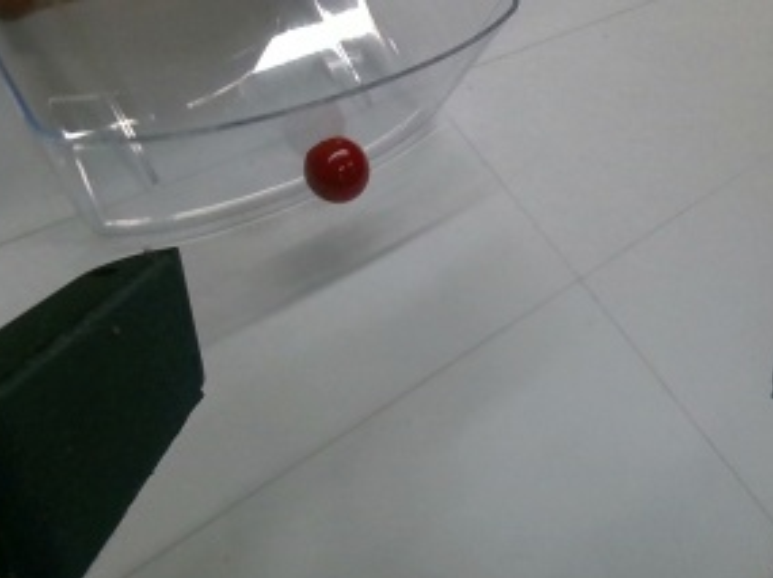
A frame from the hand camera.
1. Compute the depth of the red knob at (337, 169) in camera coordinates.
about 15 cm
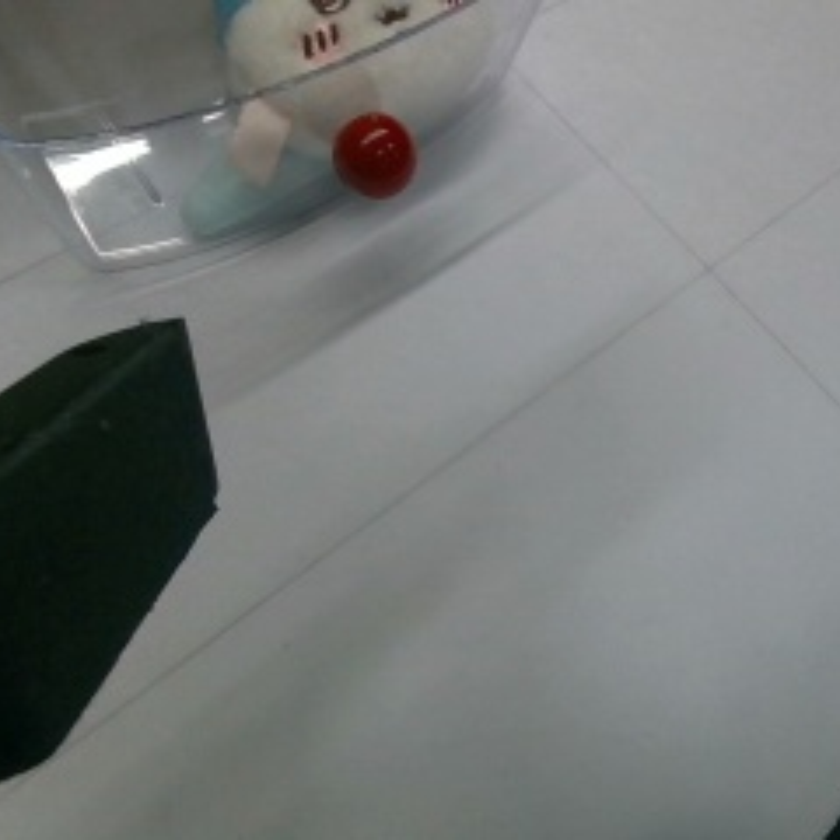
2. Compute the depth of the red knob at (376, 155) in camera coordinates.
about 15 cm
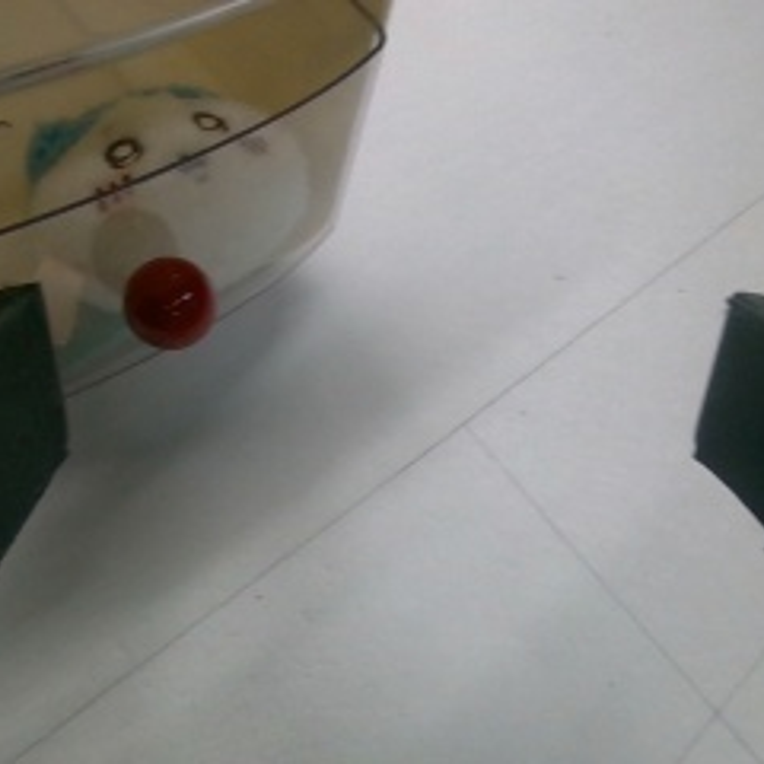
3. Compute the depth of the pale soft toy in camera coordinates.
about 14 cm
